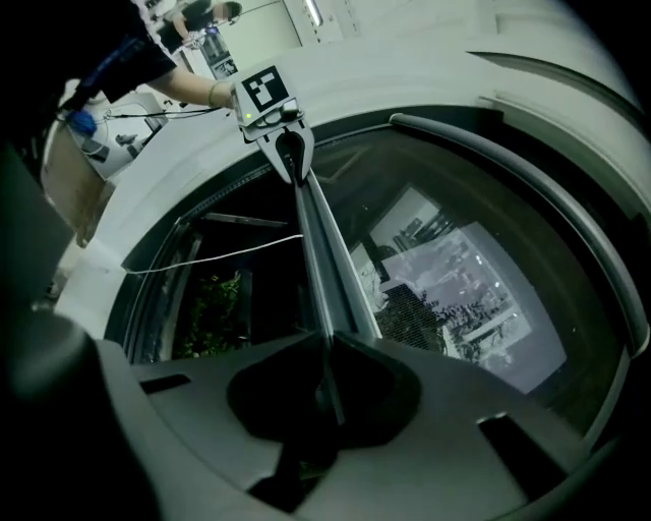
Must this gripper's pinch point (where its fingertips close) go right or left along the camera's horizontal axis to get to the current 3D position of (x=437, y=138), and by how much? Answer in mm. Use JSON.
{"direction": "right", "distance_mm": 248}

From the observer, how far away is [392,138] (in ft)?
1.034

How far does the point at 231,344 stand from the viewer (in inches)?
17.86

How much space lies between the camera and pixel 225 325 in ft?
1.608

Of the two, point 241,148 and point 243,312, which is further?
point 243,312

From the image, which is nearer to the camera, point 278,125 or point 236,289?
point 278,125

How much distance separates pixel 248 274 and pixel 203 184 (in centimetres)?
40.3

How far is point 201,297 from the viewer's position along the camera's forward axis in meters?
0.502

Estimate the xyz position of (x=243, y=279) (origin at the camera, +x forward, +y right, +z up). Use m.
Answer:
(0.619, -0.363, -0.097)

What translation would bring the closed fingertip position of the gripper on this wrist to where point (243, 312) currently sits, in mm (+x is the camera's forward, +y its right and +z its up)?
(426, -314, -163)

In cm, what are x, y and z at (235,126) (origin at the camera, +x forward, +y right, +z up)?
(31.9, -25.9, 37.0)

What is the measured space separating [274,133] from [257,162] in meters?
0.238

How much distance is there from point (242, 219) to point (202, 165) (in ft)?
0.739

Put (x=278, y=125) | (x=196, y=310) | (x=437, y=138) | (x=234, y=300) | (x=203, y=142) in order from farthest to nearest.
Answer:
(x=234, y=300), (x=196, y=310), (x=203, y=142), (x=437, y=138), (x=278, y=125)

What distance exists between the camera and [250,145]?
374mm

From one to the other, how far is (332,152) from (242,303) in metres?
0.607

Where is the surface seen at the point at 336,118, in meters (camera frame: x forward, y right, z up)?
(0.357, 0.027, 0.402)

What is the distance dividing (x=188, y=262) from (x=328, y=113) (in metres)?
0.645

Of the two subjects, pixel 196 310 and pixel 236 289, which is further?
pixel 236 289

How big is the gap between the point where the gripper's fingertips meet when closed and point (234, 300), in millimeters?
605

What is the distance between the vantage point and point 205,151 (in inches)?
13.36

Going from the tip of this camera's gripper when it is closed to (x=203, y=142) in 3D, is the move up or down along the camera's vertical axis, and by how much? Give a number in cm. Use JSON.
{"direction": "up", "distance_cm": 39.1}

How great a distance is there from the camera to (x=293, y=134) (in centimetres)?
21.7

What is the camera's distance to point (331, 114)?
0.357 metres

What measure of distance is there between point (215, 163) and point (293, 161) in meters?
0.326

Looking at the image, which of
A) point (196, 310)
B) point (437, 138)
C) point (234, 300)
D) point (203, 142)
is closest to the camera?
point (437, 138)

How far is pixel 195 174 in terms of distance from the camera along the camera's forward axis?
0.379m
